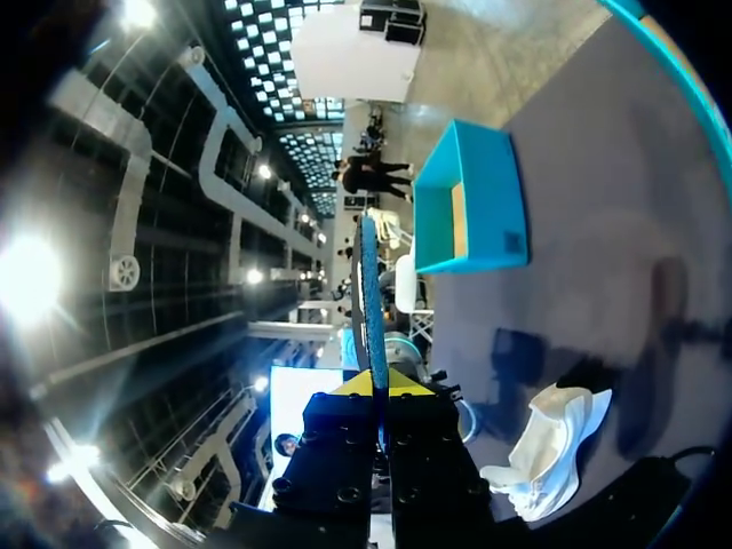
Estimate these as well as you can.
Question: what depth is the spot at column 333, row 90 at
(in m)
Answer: 4.361 m

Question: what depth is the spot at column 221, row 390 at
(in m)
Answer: 4.303 m

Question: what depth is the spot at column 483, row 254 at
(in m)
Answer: 0.388 m

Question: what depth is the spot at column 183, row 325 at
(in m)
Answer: 3.510 m

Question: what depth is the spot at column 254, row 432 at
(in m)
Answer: 4.966 m

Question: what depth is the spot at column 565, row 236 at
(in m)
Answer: 0.301 m

